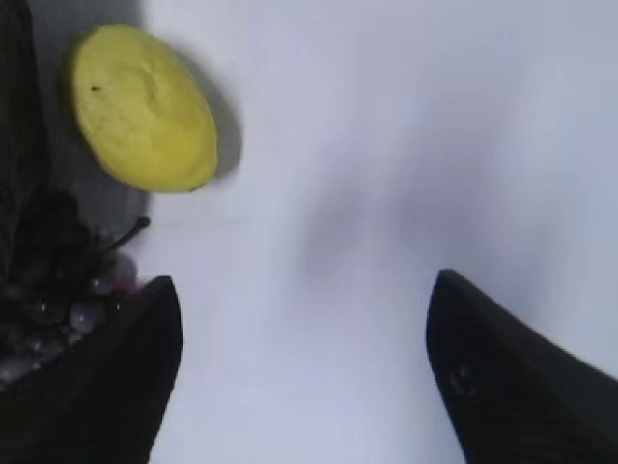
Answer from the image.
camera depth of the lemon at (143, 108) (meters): 0.195
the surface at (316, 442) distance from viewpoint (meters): 0.316
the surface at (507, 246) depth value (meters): 0.283
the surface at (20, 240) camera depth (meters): 0.225
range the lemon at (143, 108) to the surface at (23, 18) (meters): 0.081
